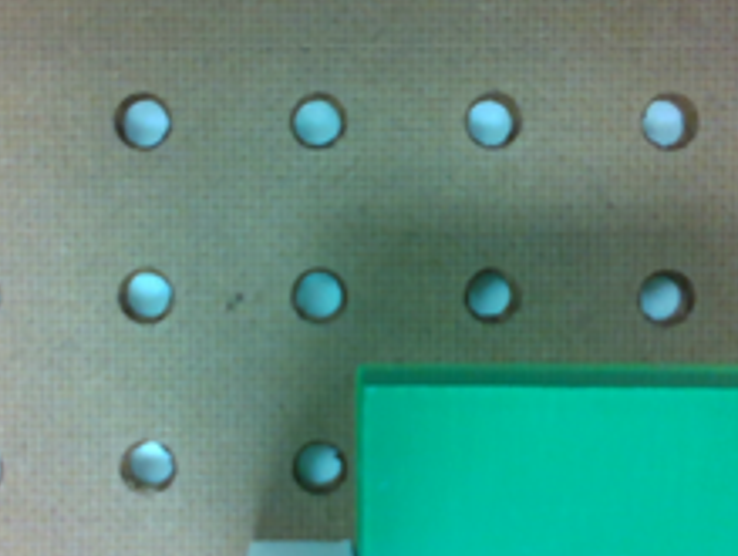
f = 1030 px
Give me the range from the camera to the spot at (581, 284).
approximately 148 millimetres
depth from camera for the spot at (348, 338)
approximately 147 millimetres
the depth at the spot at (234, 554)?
approximately 147 millimetres
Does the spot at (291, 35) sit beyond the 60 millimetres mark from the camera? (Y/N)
Y
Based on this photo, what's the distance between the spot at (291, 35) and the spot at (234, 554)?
approximately 74 millimetres
